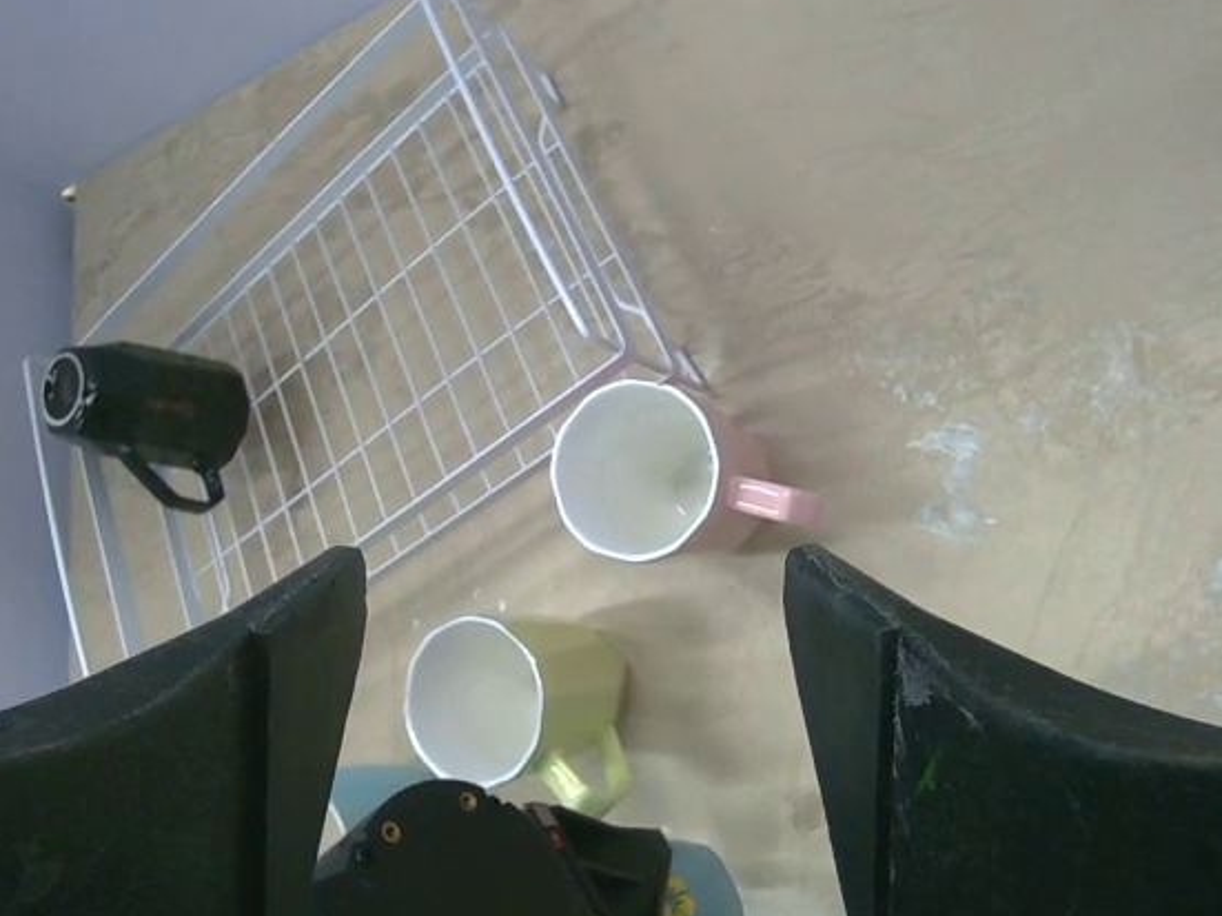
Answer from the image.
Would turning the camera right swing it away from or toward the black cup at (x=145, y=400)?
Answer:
away from
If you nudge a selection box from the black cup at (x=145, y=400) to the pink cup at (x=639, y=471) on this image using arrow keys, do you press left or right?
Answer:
right
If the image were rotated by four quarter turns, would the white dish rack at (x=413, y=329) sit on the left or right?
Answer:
left
